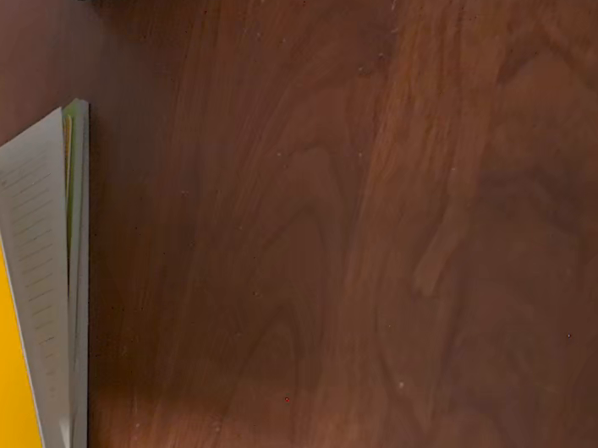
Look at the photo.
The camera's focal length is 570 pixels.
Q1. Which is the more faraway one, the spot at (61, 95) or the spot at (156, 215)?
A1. spot at (61, 95)

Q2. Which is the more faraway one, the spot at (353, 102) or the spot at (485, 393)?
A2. spot at (353, 102)

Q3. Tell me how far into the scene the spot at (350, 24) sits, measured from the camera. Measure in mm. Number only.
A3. 250

